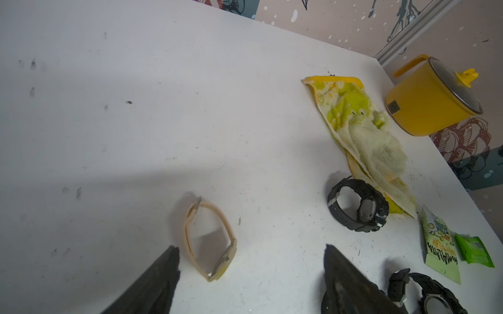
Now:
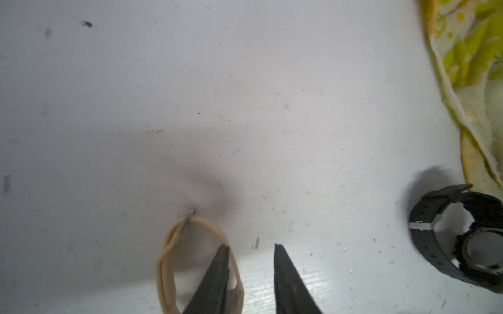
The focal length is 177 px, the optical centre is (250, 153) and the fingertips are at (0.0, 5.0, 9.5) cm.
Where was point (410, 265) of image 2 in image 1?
[334, 229]
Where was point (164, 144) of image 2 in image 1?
[178, 165]
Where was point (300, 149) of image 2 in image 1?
[258, 165]
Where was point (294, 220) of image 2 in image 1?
[260, 206]
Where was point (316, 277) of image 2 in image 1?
[278, 240]
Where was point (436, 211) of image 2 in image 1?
[336, 191]
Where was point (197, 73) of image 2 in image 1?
[194, 126]
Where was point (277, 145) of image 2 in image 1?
[244, 163]
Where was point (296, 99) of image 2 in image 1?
[252, 138]
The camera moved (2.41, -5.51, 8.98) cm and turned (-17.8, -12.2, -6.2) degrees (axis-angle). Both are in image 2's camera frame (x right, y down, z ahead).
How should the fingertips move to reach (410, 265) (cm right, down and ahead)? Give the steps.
Match in image 1: (334, 229)
Lens distortion: small
Without the rotation = (334, 229) rotated by (17.8, 12.2, 6.2) degrees = (369, 186)
Parallax in y = 186 - 265 = -79 px
Pixels from centre = 186 - 153 = 33 px
Depth = (focal length * move down - pixels from centre * move ahead) / parallax = (177 * (-5.51) - 33 * 8.98) / (-79) = (-975.27 - 296.34) / (-79) = -1271.61 / (-79) = 16.1 cm
Right of the camera: about 14.7 cm
Down from the camera: about 9.6 cm
From the fingertips = (right, down, depth) - fingertips = (14.7, 9.6, 16.1) - (0.0, 5.0, 9.5) = (14.7, 4.6, 6.6) cm
If I closed now, would that point be between the fingertips? no
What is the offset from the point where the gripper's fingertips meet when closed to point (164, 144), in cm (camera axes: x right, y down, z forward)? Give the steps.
Match in image 1: (178, 165)
Lens distortion: small
Without the rotation = (178, 165) rotated by (17.8, 12.2, 6.2) degrees = (220, 104)
Parallax in x = 220 - 164 = 56 px
Pixels from centre = 220 - 250 = -30 px
Depth = (focal length * move right - pixels from centre * move ahead) / parallax = (177 * 2.41 - (-30) * 8.98) / 56 = (426.57 - (-269.4)) / 56 = 695.97 / 56 = 12.4 cm
Right of the camera = (x - centre x) * depth / focal length = (164 - 250) * 12.4 / 177 = -6.0 cm
Down from the camera = (y - centre y) * depth / focal length = (144 - 153) * 12.4 / 177 = -0.6 cm
From the fingertips = (right, down, depth) - fingertips = (-6.0, -0.6, 12.4) - (0.0, 5.0, 9.5) = (-6.0, -5.6, 2.9) cm
If I closed now, would that point be between the fingertips? no
